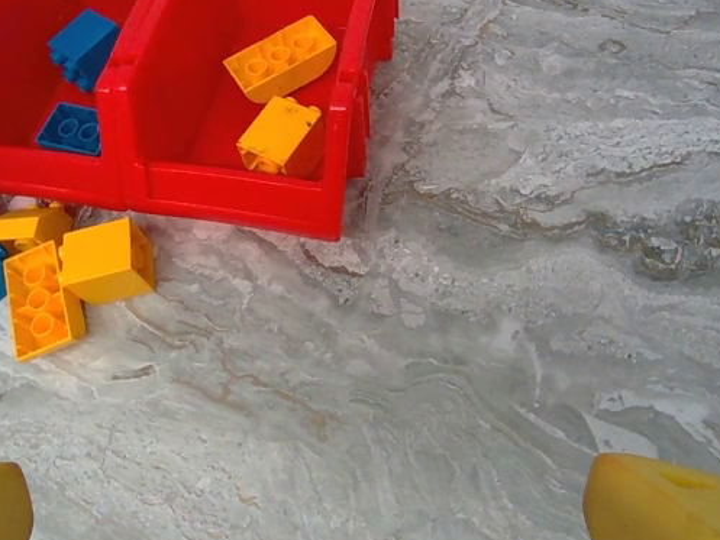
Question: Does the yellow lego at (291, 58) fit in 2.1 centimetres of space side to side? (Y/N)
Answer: N.

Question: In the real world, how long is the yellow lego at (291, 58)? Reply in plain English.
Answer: That's around 6.3 centimetres.

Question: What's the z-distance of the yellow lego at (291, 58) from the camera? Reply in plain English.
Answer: Approximately 34.1 centimetres.

